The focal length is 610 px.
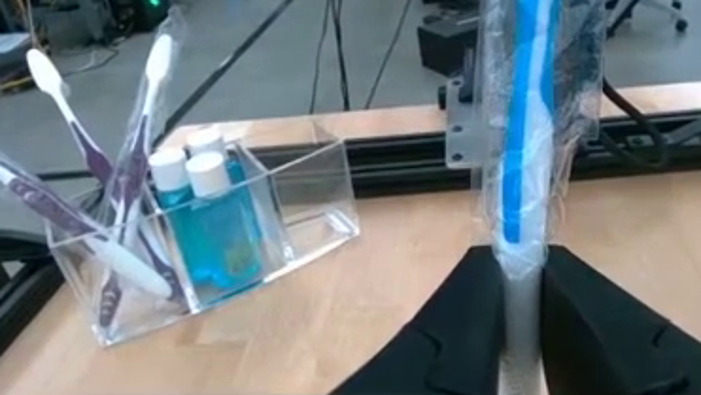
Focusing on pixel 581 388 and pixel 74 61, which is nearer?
pixel 581 388

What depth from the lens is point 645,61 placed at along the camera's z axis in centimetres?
273.6

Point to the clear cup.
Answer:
(216,235)

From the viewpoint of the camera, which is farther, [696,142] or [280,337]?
[696,142]

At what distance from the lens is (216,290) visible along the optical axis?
1.375ft

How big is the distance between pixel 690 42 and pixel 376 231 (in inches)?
120.30

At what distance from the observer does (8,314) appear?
0.435 m

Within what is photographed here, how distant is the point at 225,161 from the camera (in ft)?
1.312

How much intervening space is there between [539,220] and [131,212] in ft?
1.164

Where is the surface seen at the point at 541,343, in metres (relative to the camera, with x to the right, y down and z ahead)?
(0.030, 0.023, 0.094)

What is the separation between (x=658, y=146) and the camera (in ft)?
1.456

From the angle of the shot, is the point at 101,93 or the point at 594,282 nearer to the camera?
the point at 594,282

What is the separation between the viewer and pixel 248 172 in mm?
423

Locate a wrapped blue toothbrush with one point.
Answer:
[535,40]

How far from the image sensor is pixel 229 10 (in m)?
4.606

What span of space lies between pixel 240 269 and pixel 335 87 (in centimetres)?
268.1

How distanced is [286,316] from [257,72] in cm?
314.3

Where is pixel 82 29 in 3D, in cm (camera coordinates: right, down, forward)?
(-180.5, -115.8, 447.4)

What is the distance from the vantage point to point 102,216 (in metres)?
0.413
